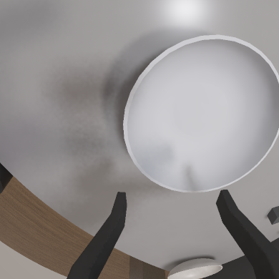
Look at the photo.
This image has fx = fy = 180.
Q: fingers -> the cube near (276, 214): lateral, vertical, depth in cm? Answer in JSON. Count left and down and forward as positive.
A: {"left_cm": -24.4, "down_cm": 16.5, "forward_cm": 6.8}
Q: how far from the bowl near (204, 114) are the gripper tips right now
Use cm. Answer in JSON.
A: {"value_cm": 9.2}
